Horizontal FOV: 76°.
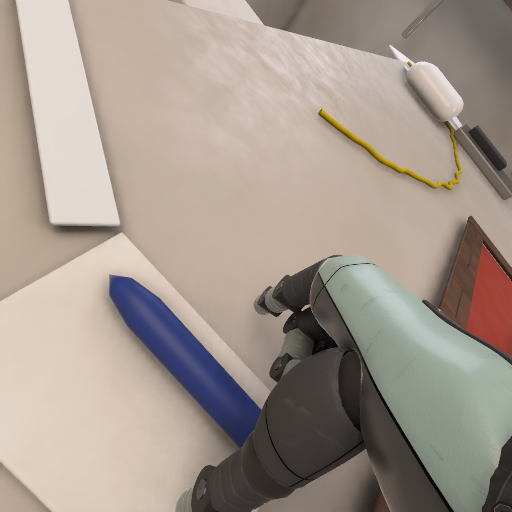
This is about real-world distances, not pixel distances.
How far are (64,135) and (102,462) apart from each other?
0.20 m

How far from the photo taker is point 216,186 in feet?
0.99

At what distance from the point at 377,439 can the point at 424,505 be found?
0.047 ft

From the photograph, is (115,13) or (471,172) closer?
(115,13)

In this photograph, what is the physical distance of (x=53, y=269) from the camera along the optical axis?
0.19 m

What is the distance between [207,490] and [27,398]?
0.09m

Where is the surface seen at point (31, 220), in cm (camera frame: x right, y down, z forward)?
(-13.2, -2.1, 19.3)

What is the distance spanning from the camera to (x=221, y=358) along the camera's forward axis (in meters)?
0.22

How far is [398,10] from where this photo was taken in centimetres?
185.5

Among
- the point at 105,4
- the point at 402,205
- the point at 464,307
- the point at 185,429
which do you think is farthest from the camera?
the point at 402,205

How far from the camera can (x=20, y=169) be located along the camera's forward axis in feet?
0.67

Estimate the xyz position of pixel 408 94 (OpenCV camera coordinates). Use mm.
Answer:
(489, -518, 1055)

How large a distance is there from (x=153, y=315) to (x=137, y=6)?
367mm

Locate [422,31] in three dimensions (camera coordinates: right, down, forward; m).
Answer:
(0.926, -1.248, 1.830)

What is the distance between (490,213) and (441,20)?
1.44 metres

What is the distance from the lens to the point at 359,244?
410mm

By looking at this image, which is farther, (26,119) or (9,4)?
(9,4)

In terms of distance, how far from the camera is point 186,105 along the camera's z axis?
334 millimetres

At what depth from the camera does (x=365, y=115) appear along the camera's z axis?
0.68 metres

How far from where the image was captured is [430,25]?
5.907 feet

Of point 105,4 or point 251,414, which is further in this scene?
point 105,4

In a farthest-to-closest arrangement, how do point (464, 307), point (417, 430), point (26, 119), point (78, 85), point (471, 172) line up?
1. point (471, 172)
2. point (464, 307)
3. point (78, 85)
4. point (26, 119)
5. point (417, 430)

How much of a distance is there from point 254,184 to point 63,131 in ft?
0.57
